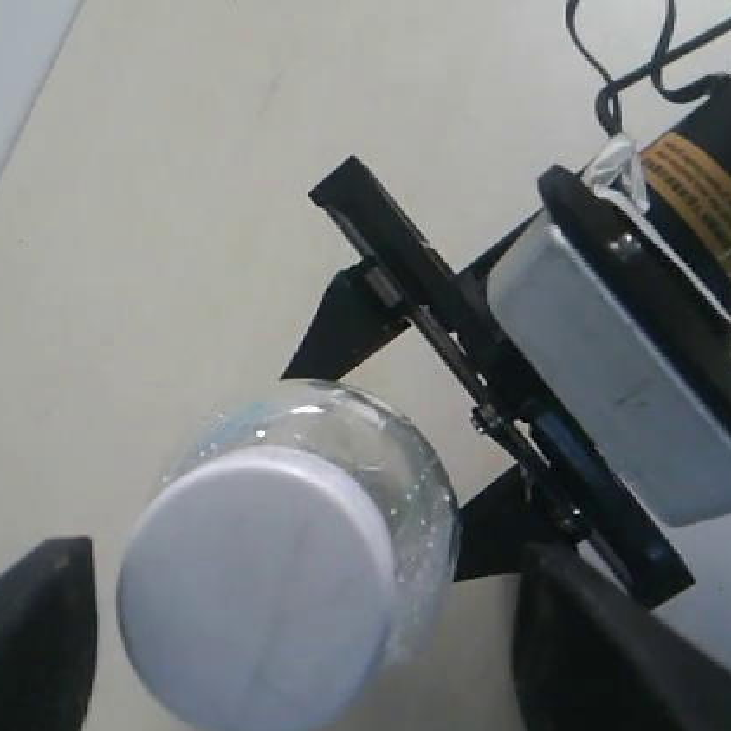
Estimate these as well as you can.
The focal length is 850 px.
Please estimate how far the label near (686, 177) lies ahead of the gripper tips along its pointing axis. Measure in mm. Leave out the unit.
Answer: 129
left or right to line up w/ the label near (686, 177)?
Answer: right
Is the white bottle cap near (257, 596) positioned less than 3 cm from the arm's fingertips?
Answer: Yes
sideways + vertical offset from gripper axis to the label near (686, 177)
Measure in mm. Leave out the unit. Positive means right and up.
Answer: [99, 42]
